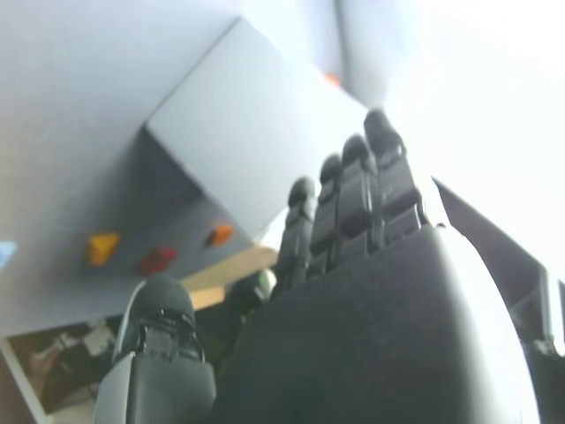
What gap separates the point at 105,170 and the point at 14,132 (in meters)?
0.084

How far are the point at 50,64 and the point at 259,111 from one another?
0.495 feet

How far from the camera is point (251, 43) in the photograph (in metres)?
0.270

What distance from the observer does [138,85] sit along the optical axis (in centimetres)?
25.5

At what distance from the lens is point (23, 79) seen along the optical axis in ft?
0.636

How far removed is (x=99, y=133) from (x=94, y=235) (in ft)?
0.482

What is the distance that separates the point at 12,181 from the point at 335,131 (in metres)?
0.274

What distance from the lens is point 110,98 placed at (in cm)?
24.6

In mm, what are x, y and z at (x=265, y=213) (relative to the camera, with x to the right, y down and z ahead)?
(-30, -10, 239)

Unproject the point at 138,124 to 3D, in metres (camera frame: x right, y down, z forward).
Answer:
(-0.160, -0.099, 0.283)

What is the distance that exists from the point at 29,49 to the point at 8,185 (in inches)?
4.70

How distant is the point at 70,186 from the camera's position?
28.0 centimetres

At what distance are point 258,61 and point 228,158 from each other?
0.312 feet

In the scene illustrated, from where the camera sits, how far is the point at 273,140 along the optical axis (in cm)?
24.8

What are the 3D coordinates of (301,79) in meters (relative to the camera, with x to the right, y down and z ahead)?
(-0.001, -0.127, 0.254)

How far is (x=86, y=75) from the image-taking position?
221 mm

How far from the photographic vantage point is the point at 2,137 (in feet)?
0.686

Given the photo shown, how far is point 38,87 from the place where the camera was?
0.669ft
